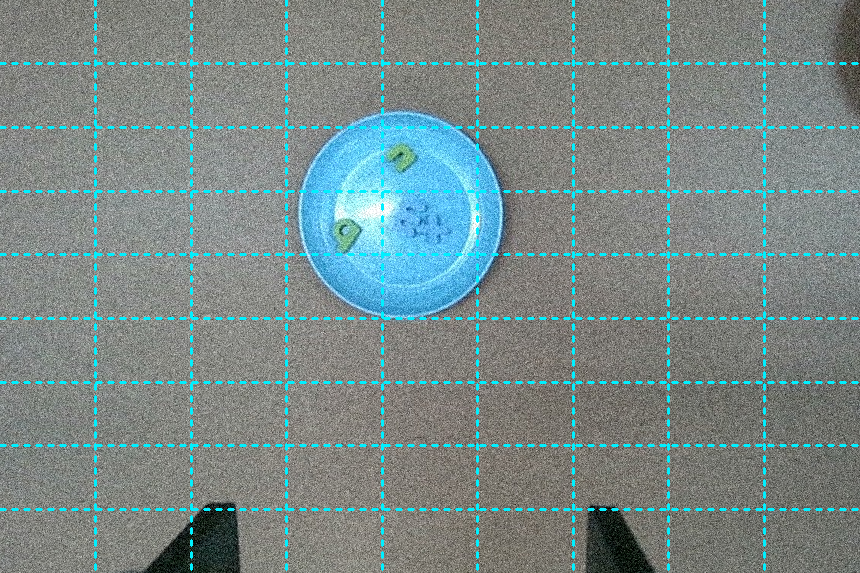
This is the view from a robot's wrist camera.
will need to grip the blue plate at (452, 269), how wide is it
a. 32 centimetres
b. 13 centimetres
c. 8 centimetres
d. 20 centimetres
d.
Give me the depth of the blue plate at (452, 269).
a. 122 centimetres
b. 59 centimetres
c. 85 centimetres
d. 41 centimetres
b.
